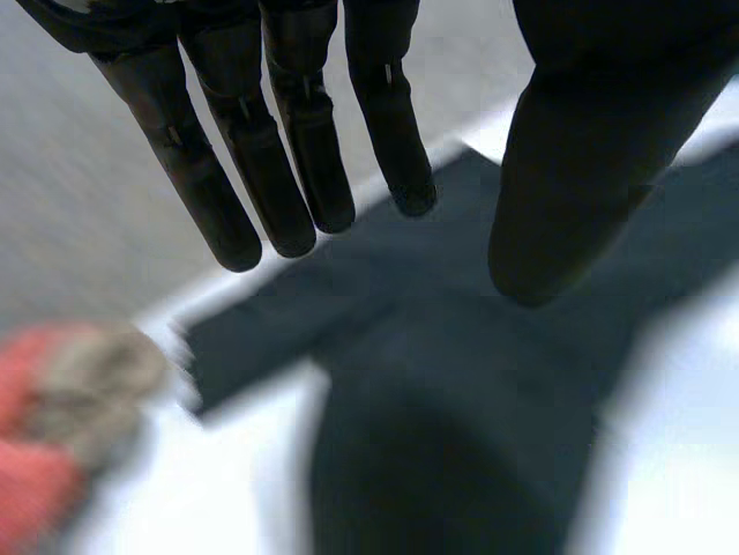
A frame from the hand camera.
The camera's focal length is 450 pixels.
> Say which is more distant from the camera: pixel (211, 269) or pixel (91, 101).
Pixel (211, 269).
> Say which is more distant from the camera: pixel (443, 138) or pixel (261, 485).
Pixel (443, 138).
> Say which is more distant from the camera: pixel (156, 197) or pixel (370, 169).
Pixel (370, 169).
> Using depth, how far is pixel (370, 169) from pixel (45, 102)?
46.0 cm.
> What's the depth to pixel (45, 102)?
55.5 cm.
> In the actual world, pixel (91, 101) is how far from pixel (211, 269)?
26.9 cm.
